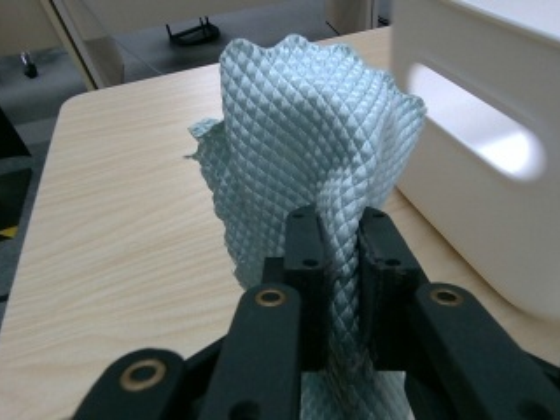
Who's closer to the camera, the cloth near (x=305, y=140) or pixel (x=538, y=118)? the cloth near (x=305, y=140)
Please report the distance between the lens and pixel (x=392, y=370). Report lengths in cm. 7.9 cm
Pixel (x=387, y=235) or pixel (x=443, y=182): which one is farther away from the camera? pixel (x=443, y=182)
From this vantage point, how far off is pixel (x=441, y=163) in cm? 22.7 cm
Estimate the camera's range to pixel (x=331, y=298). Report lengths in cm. 8.8 cm
